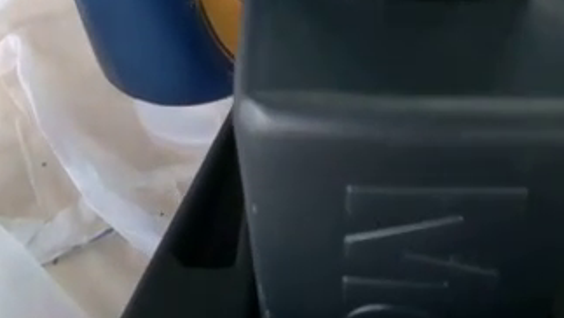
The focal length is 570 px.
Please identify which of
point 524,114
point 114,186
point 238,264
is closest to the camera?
point 524,114

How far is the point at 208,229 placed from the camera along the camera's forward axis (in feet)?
0.29

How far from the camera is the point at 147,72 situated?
0.480 feet

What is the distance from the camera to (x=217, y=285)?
7.9cm

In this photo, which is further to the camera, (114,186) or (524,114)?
(114,186)

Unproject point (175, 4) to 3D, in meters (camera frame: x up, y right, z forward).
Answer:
(0.036, -0.025, 0.133)

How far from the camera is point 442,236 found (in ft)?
0.20

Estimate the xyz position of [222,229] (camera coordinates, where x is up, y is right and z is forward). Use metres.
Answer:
(-0.011, -0.009, 0.089)

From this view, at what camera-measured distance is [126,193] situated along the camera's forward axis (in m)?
0.16

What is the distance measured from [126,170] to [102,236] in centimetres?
1.9

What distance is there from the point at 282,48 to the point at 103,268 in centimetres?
11.4

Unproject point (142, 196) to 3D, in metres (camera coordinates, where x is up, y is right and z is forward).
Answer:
(-0.010, -0.037, 0.158)

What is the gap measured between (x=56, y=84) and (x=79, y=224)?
0.04 meters

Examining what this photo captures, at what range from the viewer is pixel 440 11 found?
5.7 centimetres

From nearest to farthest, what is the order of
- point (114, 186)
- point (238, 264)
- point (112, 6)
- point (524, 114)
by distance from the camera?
point (524, 114)
point (238, 264)
point (112, 6)
point (114, 186)

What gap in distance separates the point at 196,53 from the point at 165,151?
3.2 cm

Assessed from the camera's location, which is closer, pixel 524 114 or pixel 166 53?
pixel 524 114

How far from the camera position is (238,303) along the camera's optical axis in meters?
0.08

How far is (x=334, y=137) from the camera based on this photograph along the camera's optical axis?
5.2 centimetres

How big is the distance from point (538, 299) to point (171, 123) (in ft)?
0.38

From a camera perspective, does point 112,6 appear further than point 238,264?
Yes

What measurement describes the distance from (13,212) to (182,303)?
0.10m

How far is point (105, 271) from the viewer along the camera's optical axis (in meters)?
0.15
